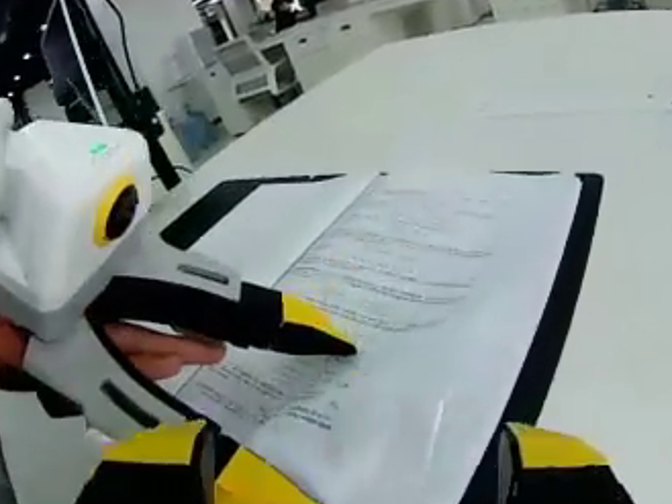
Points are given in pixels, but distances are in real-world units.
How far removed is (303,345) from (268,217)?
0.230 m

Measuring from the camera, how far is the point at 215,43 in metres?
3.528

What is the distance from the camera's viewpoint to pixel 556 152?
0.329 metres

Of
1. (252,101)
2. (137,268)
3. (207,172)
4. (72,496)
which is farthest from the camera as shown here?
(252,101)

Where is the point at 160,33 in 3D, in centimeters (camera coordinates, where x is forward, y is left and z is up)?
(384.5, 185.3, 227.7)

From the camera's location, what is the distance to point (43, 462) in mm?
252

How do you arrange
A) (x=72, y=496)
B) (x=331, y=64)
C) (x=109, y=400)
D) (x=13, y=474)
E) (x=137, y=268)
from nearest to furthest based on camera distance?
(x=109, y=400), (x=137, y=268), (x=72, y=496), (x=13, y=474), (x=331, y=64)

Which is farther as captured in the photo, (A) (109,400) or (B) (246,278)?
(B) (246,278)

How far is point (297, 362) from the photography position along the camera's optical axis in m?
0.239

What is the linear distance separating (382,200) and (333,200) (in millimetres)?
58

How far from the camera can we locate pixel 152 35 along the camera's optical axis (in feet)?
12.430

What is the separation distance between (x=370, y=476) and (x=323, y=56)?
2.832 meters

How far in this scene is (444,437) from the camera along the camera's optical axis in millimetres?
165

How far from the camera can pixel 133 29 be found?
3.660 metres

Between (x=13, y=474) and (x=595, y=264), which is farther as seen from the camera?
(x=13, y=474)

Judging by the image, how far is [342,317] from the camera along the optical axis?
25.7 centimetres

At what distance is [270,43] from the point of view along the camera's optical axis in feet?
9.628

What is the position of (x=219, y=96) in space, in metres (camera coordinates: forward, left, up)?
(3.402, 0.990, 1.309)

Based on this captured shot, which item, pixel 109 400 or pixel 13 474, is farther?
pixel 13 474

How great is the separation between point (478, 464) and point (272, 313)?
0.120 meters

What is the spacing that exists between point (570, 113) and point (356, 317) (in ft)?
1.030

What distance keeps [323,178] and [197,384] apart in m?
0.277

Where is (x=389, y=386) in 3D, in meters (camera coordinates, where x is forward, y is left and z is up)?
(0.201, -0.025, -0.065)
